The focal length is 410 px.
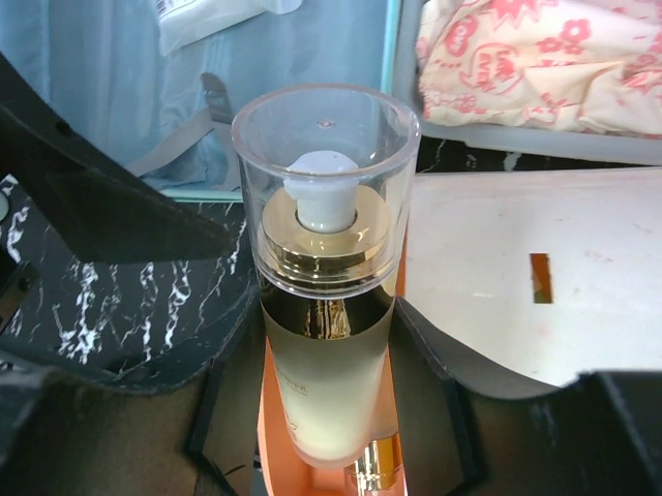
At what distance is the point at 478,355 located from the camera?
8.8 cm

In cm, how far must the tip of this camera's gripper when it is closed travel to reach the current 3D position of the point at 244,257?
33.8

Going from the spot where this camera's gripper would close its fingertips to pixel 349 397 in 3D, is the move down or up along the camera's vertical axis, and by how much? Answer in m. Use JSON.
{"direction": "down", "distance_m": 0.027}

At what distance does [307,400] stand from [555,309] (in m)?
0.10

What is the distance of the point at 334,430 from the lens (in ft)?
0.46

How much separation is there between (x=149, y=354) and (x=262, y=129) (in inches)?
19.71

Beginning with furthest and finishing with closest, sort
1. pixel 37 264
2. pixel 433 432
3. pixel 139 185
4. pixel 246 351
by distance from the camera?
pixel 37 264 → pixel 139 185 → pixel 246 351 → pixel 433 432

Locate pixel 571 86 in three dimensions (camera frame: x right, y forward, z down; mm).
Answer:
(169, 287, -119)

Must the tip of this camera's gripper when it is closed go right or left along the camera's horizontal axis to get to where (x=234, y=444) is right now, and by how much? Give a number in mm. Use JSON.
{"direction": "left", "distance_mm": 20}

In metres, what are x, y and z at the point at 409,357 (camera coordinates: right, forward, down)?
(0.019, 0.104, 0.027)

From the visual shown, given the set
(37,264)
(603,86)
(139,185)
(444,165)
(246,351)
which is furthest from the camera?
(37,264)

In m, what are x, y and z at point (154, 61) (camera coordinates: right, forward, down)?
(-0.212, 0.470, -0.224)

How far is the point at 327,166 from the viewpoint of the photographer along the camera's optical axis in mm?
84

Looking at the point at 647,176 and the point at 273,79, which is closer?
the point at 647,176

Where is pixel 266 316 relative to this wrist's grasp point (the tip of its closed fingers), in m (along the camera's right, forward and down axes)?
(-0.019, -0.029, 0.000)

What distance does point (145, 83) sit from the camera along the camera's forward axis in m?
0.48

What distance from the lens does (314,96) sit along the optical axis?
0.322 feet

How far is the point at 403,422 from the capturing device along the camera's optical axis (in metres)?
0.11

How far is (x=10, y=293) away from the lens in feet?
0.55

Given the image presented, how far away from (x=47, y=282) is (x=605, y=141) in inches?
25.95

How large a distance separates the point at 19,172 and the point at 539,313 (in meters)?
0.21

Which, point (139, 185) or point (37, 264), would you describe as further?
point (37, 264)

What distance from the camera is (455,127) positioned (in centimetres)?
29.7

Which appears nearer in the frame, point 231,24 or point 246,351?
point 246,351

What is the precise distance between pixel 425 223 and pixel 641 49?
19.9 centimetres

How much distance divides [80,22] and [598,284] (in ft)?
1.90

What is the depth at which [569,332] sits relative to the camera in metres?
0.16
